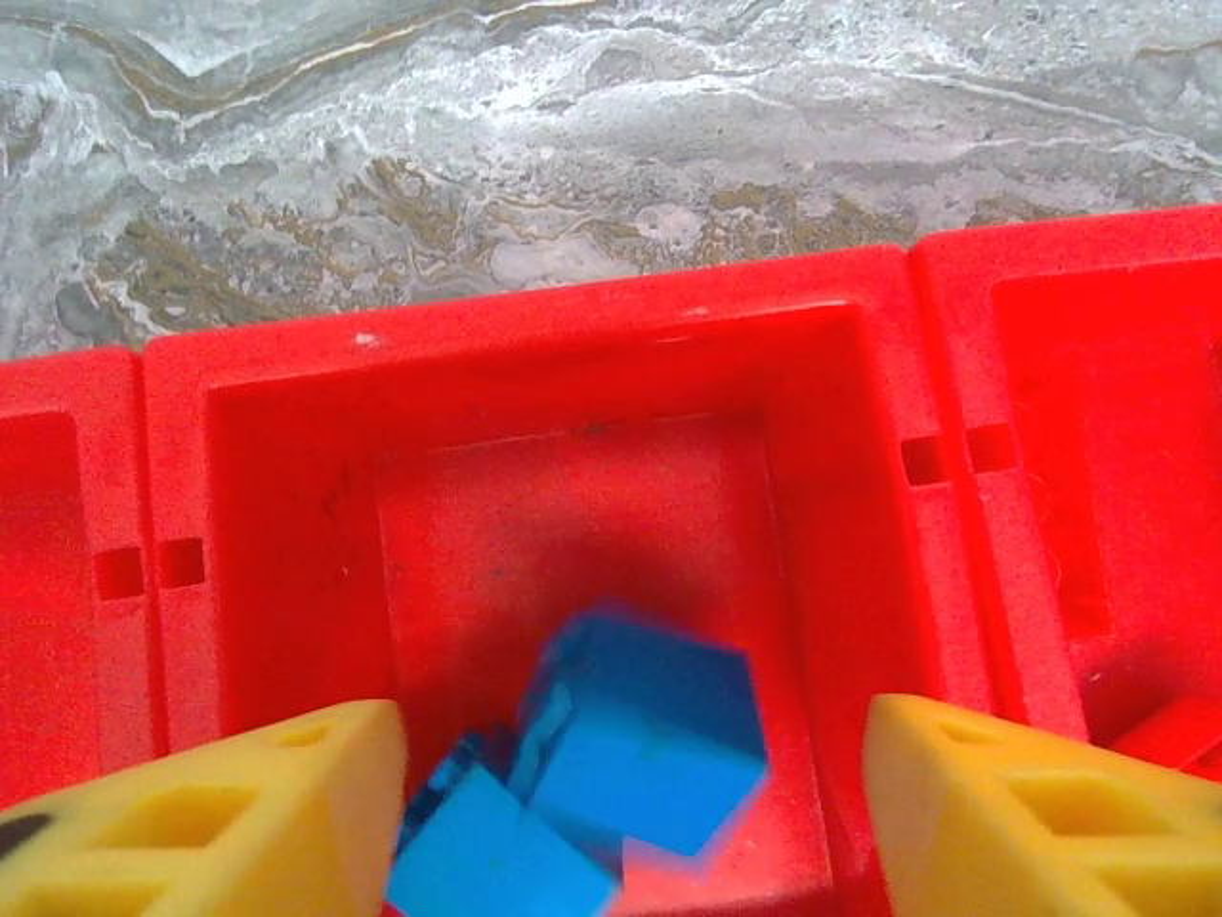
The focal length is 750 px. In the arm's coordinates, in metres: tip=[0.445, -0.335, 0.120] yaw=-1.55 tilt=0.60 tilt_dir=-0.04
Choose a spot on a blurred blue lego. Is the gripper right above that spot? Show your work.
Blurred blue lego: at (650, 738)
Spot straight below the gripper: (620, 689)
Gap right in the picture ≈ 0.005 m
Gap up in the picture ≈ -0.007 m
Picture right, in the arm's axes = (cos(yaw), sin(yaw)) = (cos(-1.55), sin(-1.55)) = (0.021, -1.000)
Picture up, in the arm's axes = (-sin(yaw), cos(yaw)) = (1.000, 0.021)
Move = gap right × picture right + gap up × picture up = 0.005 × (0.021, -1.000) + (-0.007) × (1.000, 0.021) = (-0.007, -0.005) m
Goal = tip + move = (0.445, -0.335) + (-0.007, -0.005) = (0.438, -0.340) m
Length of the move = √((-0.007)² + (-0.005)²) = 0.009 m
Lined up (within 0.02 m)? 0.009 < 0.02, so yes
